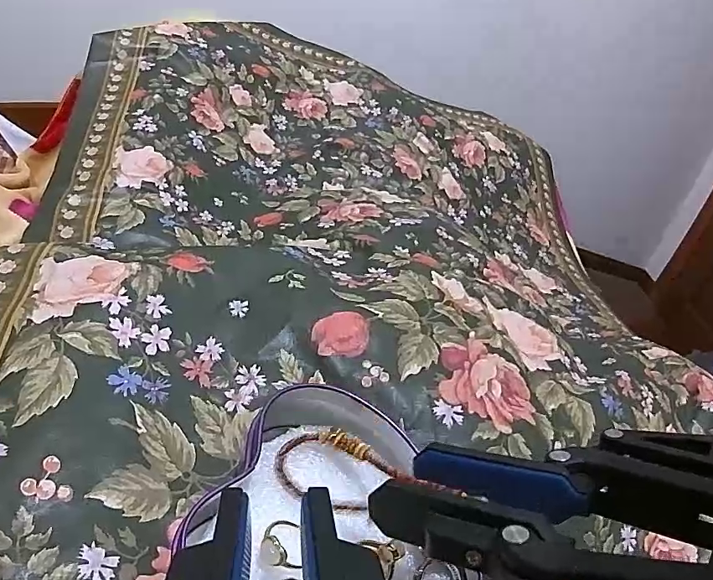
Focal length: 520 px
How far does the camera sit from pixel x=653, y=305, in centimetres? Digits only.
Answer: 210.8
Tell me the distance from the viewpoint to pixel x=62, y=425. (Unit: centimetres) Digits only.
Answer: 16.0
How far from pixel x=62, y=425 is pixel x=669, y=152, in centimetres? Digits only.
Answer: 225.9
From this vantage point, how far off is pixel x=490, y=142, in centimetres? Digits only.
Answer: 78.7
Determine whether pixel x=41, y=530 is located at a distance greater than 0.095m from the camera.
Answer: yes
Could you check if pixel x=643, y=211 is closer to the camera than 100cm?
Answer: no
